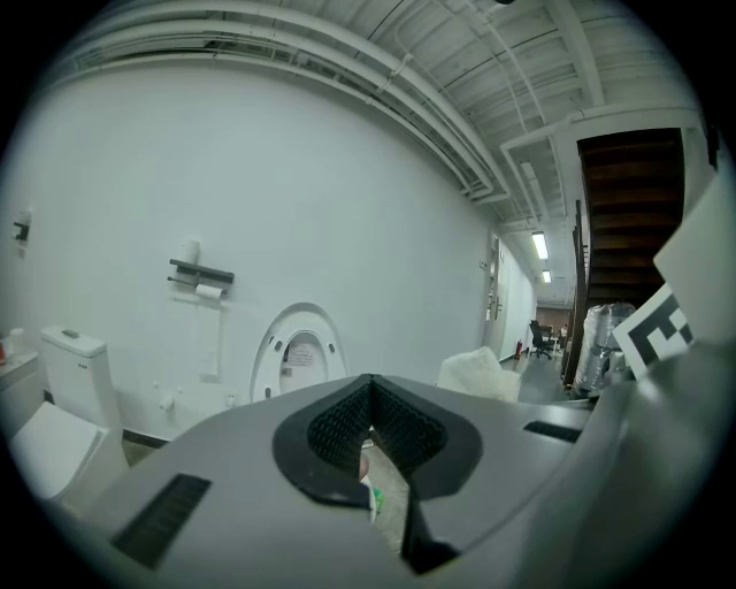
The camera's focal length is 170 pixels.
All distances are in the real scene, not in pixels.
distance between point x=317, y=316 and point x=235, y=274: 45 cm
depth at point x=317, y=316: 79 cm
estimated depth of point x=235, y=274: 70 cm
farther object (point x=373, y=239 | point x=512, y=230): point x=512, y=230
point x=512, y=230 ↔ point x=373, y=239 distance: 289 cm
distance point x=254, y=153 to point x=441, y=281: 167 cm
point x=441, y=281 farther than point x=254, y=153 by: 84 cm
point x=424, y=180 camera distance: 142 cm
